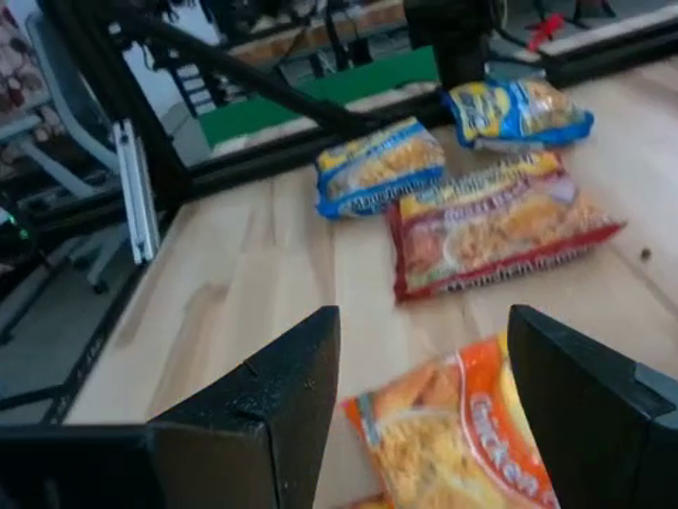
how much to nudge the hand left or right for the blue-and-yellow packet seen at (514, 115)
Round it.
0.10 m right

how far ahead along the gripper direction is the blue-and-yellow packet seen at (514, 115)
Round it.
0.34 m

